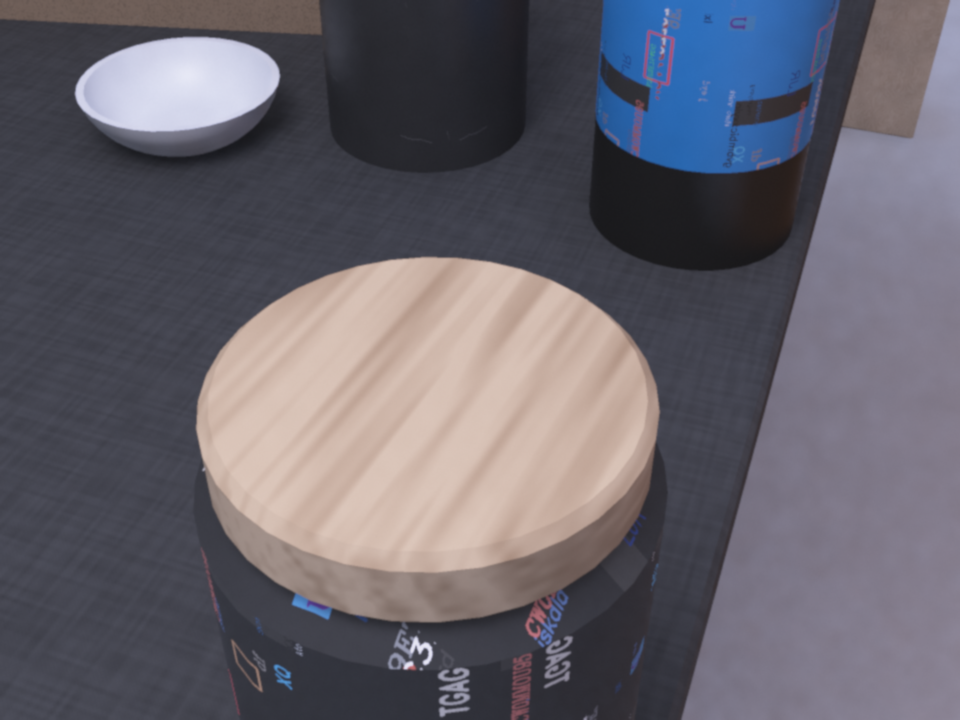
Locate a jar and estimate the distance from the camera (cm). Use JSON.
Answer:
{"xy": [431, 499], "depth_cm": 17.1}

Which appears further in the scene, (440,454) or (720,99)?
(720,99)

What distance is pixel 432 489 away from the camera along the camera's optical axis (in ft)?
0.566

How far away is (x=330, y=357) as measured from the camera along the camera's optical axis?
7.68 inches

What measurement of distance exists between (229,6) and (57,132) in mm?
113

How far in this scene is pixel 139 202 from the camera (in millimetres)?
453

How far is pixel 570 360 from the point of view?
0.195m

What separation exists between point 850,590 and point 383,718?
1051 millimetres

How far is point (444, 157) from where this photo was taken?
0.466 m

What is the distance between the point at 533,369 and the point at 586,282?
8.87 inches

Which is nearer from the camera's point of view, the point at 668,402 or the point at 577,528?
the point at 577,528

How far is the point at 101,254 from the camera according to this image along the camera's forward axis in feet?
1.400

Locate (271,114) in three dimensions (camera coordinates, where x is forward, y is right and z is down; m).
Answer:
(0.505, -0.088, -0.104)

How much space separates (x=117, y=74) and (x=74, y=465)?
0.213 m

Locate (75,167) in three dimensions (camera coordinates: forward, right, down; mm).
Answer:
(472, -160, -76)

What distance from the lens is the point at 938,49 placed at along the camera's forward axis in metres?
2.040

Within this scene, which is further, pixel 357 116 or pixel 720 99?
pixel 357 116

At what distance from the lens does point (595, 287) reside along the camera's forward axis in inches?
16.24
